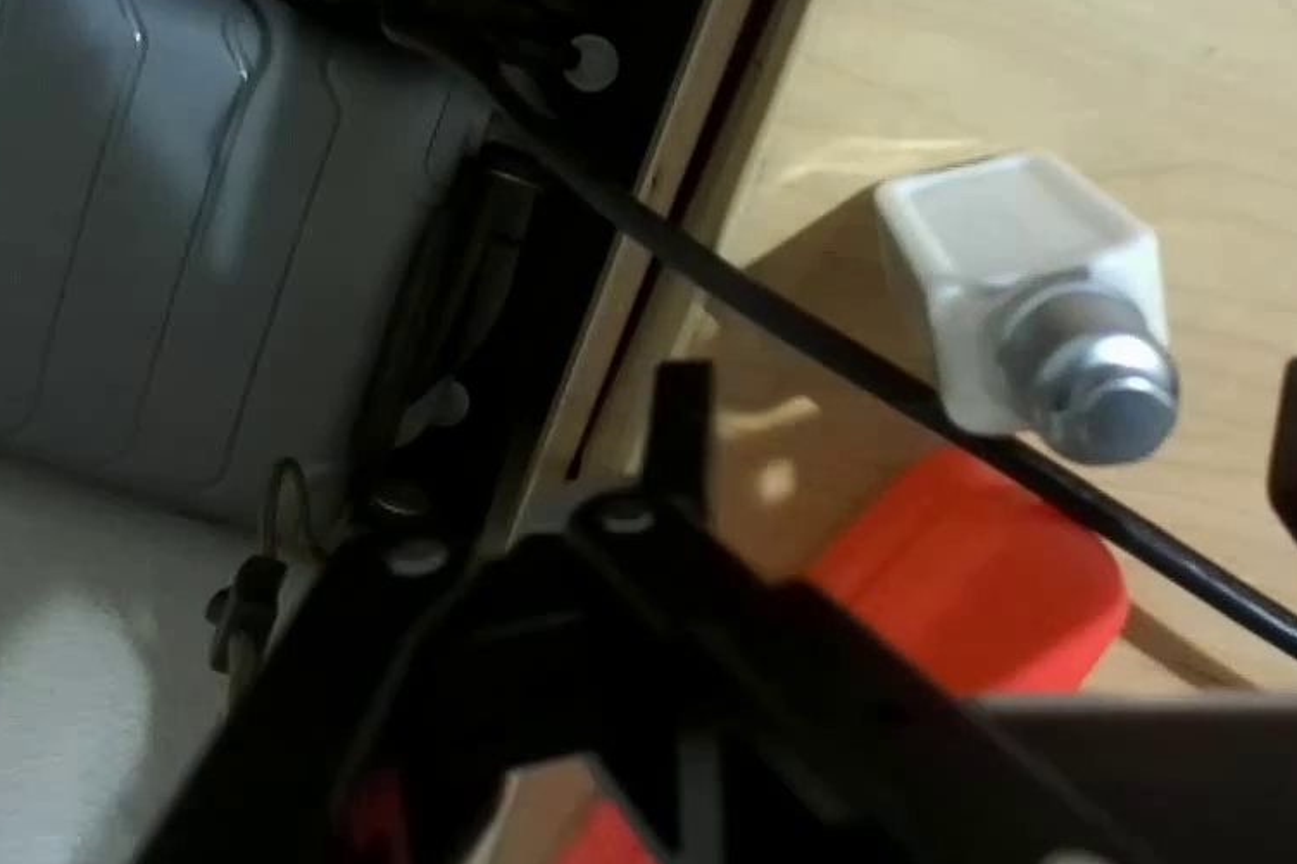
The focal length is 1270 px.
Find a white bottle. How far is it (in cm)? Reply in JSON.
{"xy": [1023, 257], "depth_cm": 16.7}
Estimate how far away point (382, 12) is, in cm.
71.6
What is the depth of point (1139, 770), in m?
0.089
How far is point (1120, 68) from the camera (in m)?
0.210
